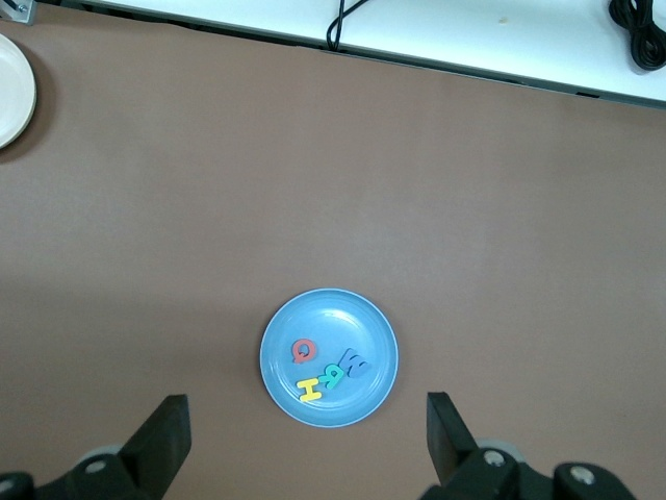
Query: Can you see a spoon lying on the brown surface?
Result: No, there is no spoon in view on the brown surface.
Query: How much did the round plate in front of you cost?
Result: I can't tell what the plate cost from a photo.
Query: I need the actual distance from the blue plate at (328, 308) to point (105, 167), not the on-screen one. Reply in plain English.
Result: Just about 0.401 m.
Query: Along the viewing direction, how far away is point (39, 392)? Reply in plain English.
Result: Depth: 0.583 m.
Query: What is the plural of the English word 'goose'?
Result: Geese
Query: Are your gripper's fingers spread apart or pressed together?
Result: My gripper's fingers are spread apart.
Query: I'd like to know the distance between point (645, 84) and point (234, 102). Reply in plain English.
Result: roughly 0.652 m
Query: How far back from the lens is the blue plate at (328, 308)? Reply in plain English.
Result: Roughly 0.594 m.
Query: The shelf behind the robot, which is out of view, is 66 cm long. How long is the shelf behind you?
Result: 66 cm
